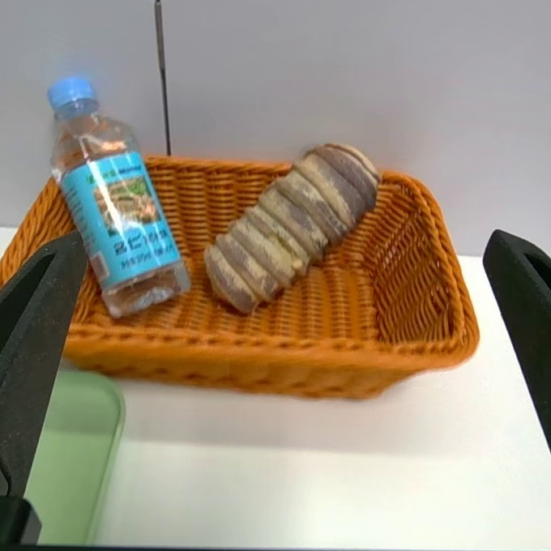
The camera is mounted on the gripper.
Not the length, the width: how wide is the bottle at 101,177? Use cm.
5.9 cm
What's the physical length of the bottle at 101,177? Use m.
0.173 m
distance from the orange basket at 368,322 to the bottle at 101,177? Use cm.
22.2 cm
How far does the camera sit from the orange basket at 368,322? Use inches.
15.8 in
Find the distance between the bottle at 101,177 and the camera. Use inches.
14.1 in
